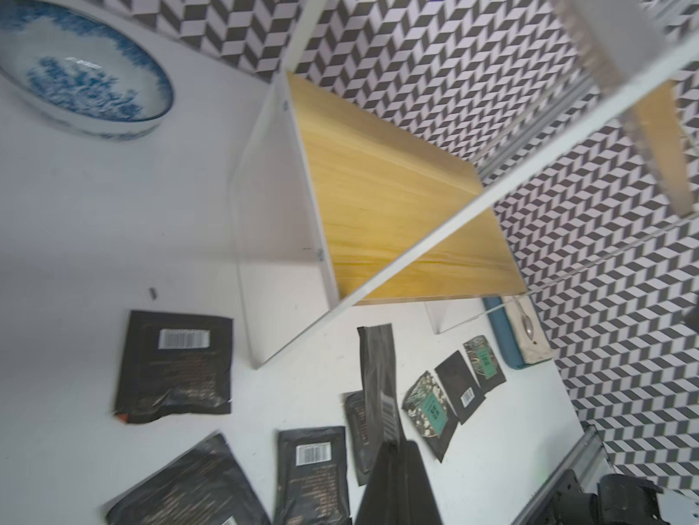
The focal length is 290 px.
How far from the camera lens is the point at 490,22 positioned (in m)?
0.529

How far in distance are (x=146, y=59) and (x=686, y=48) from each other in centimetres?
41.1

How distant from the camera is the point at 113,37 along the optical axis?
1.055ft

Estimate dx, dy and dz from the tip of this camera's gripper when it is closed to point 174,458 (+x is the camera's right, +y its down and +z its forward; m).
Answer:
(-0.151, 0.093, 0.153)

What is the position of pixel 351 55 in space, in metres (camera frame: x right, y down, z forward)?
(0.007, -0.330, 0.521)

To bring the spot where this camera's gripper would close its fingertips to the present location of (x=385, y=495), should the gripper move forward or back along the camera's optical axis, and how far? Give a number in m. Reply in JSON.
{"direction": "back", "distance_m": 0.027}

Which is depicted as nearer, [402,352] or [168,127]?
[168,127]

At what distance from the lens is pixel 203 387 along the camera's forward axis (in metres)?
0.276

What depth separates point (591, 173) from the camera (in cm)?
66.4

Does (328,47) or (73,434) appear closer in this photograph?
(73,434)

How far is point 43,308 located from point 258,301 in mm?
161

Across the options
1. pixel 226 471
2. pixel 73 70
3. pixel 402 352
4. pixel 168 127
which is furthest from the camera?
pixel 402 352

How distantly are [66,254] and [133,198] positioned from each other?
0.074 metres

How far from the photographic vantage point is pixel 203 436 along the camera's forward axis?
0.261 metres

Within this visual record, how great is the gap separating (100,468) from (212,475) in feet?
0.244

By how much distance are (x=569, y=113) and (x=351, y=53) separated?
1.916 ft

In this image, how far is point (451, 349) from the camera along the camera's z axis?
48.8 cm

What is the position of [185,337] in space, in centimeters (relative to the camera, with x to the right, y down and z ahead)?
(-15.0, 6.6, 28.7)

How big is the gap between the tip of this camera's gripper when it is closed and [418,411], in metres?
0.336

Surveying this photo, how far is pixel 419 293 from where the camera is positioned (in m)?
0.237

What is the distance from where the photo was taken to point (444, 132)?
2.388 ft

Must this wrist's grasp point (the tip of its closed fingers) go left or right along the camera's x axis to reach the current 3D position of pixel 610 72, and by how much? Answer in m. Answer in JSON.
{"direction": "right", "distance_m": 0.076}

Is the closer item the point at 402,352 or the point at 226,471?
the point at 226,471

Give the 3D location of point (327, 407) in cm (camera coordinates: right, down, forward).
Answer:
(-2.3, 15.4, 32.8)

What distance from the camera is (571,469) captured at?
503mm

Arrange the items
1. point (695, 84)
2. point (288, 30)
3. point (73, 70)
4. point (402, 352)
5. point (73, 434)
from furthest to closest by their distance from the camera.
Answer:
point (695, 84), point (288, 30), point (402, 352), point (73, 70), point (73, 434)

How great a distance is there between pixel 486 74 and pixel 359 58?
0.291 meters
